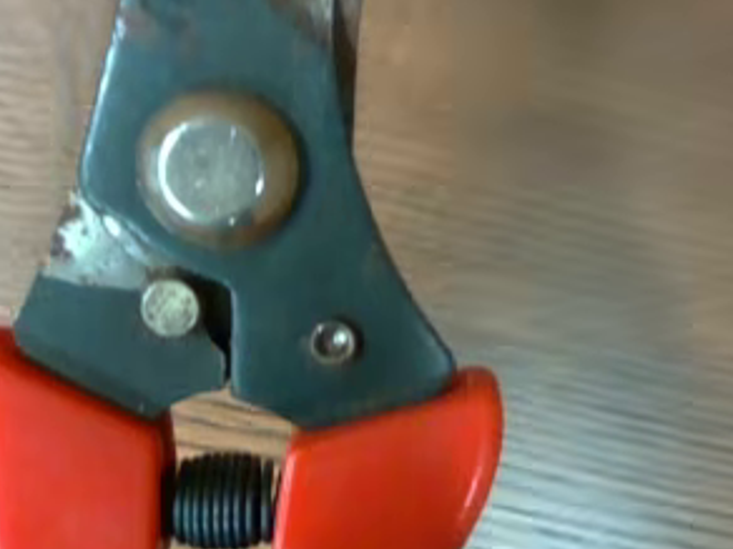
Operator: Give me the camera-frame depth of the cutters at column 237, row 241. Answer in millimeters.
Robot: 74 mm
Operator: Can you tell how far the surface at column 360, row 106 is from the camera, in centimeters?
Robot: 12.1 cm
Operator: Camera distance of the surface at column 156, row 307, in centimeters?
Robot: 7.6 cm
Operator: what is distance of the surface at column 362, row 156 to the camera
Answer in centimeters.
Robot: 12.3 cm
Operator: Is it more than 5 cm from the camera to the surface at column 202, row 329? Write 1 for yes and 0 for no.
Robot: 1
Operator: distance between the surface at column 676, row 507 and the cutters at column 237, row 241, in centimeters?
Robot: 10.8 cm
